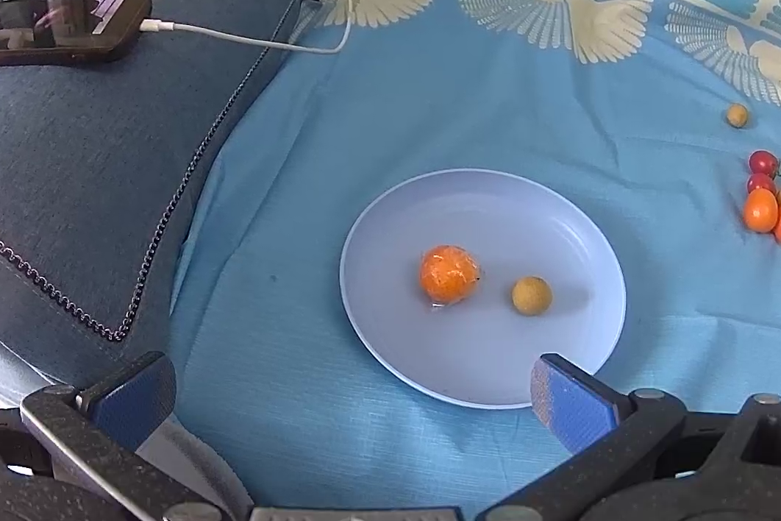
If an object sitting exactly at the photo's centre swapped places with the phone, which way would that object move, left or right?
Left
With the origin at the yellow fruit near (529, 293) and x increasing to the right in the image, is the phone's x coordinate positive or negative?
Negative
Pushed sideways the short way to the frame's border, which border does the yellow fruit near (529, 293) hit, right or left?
Right
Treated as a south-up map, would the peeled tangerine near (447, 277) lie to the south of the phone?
No
